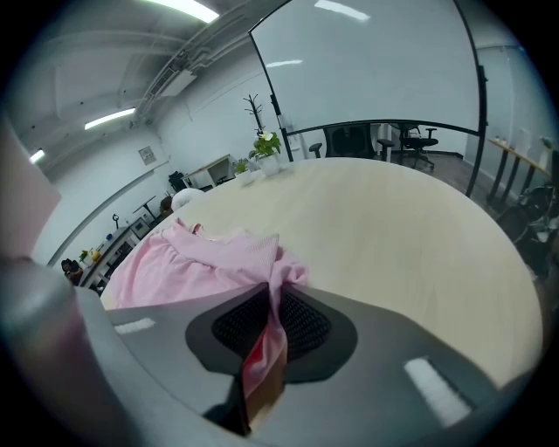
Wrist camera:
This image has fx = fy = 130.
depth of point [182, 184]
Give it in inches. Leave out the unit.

152.0

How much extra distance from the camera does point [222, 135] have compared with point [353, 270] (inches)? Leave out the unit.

104.7

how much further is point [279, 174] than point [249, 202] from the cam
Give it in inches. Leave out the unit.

4.5

